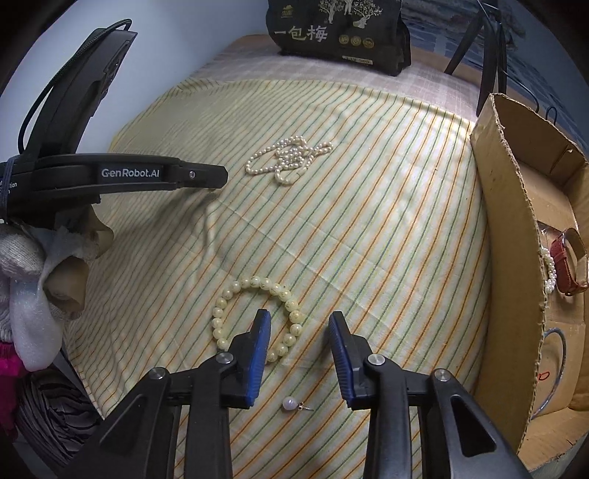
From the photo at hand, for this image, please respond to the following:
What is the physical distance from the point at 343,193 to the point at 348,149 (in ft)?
0.157

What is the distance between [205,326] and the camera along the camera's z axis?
0.145 m

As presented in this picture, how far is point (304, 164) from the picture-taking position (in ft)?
0.572

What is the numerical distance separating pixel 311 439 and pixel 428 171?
0.687 ft

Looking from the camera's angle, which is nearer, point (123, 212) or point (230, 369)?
point (230, 369)

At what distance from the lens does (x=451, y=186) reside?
0.142 meters

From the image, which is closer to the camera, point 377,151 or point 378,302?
point 378,302

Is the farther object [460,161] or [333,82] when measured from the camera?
[333,82]

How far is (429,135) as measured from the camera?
0.162 meters

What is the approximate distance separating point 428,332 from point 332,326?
0.204ft

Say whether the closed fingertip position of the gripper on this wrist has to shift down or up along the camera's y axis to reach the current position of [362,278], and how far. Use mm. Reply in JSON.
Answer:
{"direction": "up", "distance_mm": 23}

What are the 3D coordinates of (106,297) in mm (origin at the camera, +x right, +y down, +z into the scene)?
(-201, 44, 175)

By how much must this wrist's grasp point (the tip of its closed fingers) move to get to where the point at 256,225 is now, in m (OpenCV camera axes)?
(-0.030, -0.059, 0.033)

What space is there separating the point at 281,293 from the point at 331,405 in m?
0.077

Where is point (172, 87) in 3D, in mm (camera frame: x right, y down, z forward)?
(-250, -339, 311)

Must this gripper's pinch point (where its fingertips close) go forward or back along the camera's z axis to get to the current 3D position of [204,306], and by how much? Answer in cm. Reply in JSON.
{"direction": "forward", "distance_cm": 2.1}

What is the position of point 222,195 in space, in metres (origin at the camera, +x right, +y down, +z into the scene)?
(-0.062, -0.051, 0.180)

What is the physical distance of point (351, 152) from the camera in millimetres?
170

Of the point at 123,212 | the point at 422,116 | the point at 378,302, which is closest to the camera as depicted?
the point at 378,302

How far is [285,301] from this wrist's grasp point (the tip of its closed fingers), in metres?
0.014

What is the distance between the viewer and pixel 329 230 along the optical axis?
0.149 m

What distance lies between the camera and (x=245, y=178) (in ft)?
0.594

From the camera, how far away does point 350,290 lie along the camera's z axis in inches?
5.20

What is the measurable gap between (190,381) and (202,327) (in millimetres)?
83

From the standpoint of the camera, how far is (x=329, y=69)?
0.234 m

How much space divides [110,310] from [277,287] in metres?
0.183

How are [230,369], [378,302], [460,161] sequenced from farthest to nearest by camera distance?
[460,161]
[378,302]
[230,369]
